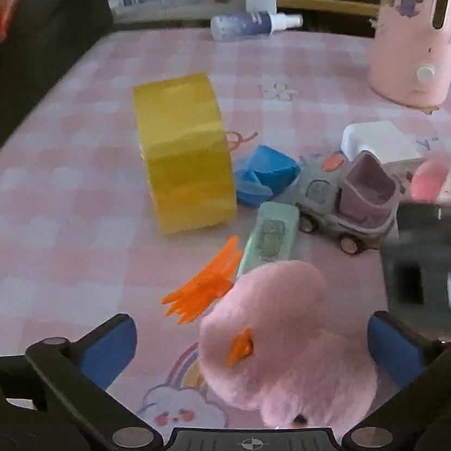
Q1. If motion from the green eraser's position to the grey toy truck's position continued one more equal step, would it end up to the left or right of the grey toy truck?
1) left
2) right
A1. 2

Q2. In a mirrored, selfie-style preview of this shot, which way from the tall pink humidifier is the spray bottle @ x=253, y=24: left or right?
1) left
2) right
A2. 2

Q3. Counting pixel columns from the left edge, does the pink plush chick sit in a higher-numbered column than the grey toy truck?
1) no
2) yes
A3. 1

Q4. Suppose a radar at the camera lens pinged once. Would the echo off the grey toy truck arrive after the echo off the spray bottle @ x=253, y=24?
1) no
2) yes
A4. 1

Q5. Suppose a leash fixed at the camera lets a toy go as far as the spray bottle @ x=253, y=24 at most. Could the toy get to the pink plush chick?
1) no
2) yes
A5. 2

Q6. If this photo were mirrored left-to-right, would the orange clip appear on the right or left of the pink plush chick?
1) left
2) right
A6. 2

